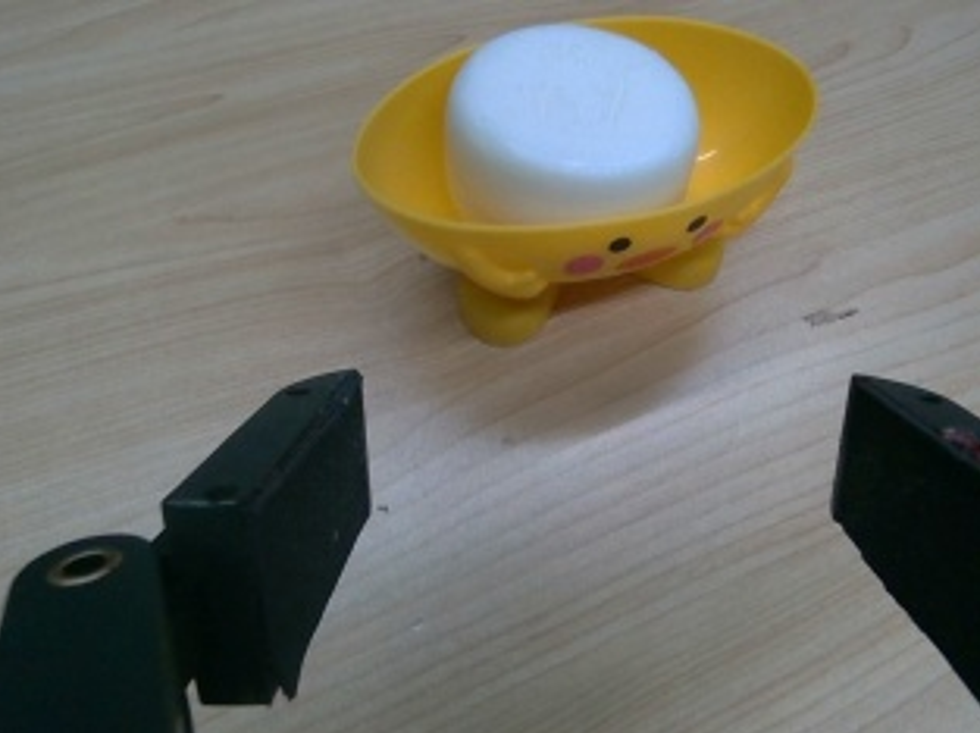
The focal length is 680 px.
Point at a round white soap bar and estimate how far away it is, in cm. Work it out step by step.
Position in the image: (574, 126)
Endpoints: (449, 125), (696, 125)
Apparent size = 696 − 449 = 247 px
Real size ≈ 6.1 cm
Distance = focal length × real size / apparent size = 680 × 6.1 / 247 = 16.8 cm
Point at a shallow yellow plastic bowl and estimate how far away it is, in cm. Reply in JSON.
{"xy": [753, 89], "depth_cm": 19.8}
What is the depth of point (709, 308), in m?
0.216
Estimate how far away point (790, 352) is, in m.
0.210
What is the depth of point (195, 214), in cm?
22.6
